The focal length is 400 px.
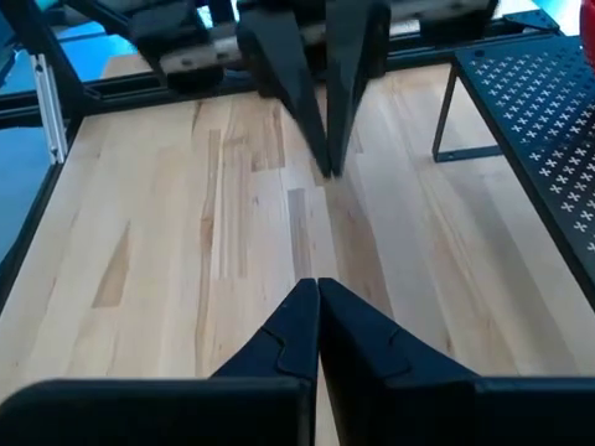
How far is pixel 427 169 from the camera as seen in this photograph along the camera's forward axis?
47.9 cm

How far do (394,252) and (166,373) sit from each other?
247 mm

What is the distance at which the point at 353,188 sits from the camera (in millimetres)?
472

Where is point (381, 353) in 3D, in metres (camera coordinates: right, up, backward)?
(0.014, -0.021, -0.066)

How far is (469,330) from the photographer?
0.353m

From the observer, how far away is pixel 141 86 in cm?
64.3

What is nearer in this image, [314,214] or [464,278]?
[464,278]

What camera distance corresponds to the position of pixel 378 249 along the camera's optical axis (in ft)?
1.361

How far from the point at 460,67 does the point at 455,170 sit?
0.134 m

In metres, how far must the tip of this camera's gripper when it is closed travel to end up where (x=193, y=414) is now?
0.076

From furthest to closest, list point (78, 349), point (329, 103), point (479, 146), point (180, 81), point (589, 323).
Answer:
point (479, 146) > point (78, 349) > point (589, 323) > point (180, 81) > point (329, 103)

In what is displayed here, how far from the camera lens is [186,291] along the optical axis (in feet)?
1.335

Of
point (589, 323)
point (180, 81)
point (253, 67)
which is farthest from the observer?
point (589, 323)

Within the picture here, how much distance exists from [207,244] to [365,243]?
0.171 meters

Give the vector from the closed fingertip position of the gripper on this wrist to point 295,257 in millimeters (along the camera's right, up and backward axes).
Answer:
(-9, -17, -310)

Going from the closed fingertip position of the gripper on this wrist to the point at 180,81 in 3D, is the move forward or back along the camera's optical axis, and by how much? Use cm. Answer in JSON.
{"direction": "forward", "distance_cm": 12.9}

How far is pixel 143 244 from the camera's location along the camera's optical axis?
451mm

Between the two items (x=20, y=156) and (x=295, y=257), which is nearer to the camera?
(x=295, y=257)

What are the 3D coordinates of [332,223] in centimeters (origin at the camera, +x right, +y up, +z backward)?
(3.8, -0.1, -44.3)

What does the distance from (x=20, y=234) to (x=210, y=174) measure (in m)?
0.243

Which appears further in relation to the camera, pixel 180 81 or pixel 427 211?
pixel 427 211

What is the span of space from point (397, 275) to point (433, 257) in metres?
0.042

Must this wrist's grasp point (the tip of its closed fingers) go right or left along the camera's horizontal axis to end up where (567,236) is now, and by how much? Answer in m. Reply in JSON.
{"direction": "right", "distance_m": 0.154}

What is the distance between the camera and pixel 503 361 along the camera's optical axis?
0.334 m

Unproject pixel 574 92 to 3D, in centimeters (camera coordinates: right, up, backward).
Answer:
(22.3, 10.5, -32.9)

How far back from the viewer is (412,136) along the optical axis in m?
0.516

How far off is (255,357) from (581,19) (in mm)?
350
